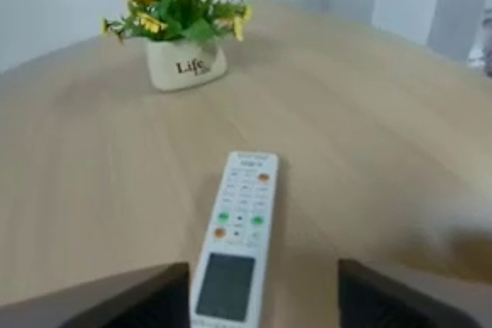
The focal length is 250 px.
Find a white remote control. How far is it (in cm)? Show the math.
Location: (238, 243)
Opposite edges: (203, 243), (269, 252)
Size in the image = √((269 - 203)² + (252 - 243)²) = 67 px
Real size ≈ 4.7 cm
Distance from the camera = focal length × real size / size in the image = 250 × 4.7 / 67 = 17.5 cm
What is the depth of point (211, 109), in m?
0.329
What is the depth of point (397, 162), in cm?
23.9
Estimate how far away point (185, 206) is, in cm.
21.6
